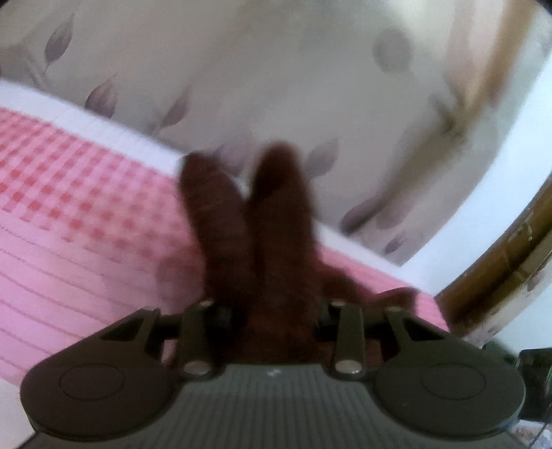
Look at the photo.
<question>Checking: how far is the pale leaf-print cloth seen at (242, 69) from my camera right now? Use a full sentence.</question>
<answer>The pale leaf-print cloth seen at (242, 69) is at a depth of 30.9 centimeters.</answer>
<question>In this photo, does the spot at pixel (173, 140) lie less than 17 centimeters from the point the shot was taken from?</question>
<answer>no</answer>
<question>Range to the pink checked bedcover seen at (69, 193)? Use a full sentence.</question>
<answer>The camera is separated from the pink checked bedcover seen at (69, 193) by 20.2 centimeters.</answer>
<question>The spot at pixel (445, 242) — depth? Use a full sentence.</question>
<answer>The range from the camera to the spot at pixel (445, 242) is 63.4 centimeters.</answer>
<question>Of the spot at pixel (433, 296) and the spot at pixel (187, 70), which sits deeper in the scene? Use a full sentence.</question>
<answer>When the spot at pixel (433, 296) and the spot at pixel (187, 70) are compared by camera distance, the farther is the spot at pixel (433, 296).</answer>
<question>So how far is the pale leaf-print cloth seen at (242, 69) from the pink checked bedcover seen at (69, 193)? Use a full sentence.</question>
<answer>The segment joining the pale leaf-print cloth seen at (242, 69) and the pink checked bedcover seen at (69, 193) has a length of 27.3 centimeters.</answer>
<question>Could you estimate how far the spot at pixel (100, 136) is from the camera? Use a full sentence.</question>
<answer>The range from the camera to the spot at pixel (100, 136) is 28.4 centimeters.</answer>
